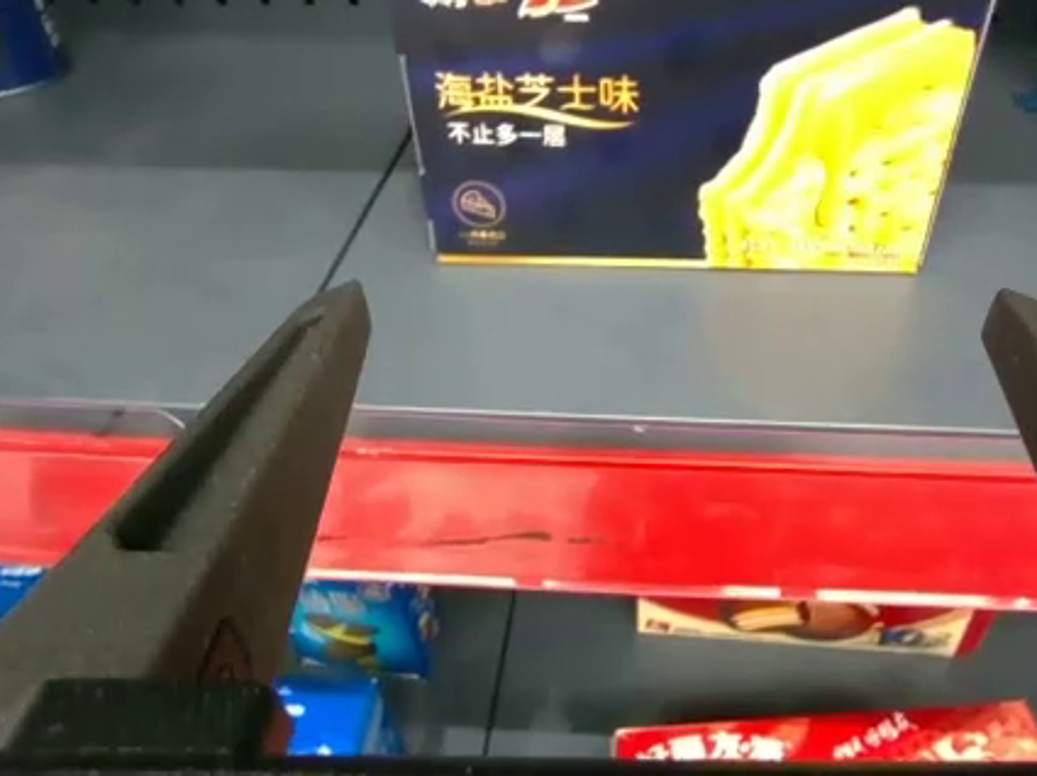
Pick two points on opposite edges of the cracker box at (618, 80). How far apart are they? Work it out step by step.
Actual span ≈ 16.2 cm
Endpoints: (405, 77), (967, 87)
Span in the image = √((967 − 405)² + (87 − 77)²) = 562 px
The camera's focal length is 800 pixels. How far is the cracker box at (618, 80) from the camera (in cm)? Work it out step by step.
Depth = focal length × actual span / span in the image = 800 × 16.2 / 562 = 23.1 cm
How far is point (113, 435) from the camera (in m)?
0.224
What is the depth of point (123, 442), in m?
0.222
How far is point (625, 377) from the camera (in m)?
0.230
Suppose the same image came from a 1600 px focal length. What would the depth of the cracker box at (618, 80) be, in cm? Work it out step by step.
Depth = focal length × actual span / span in the image = 1600 × 16.2 / 562 = 46.1 cm
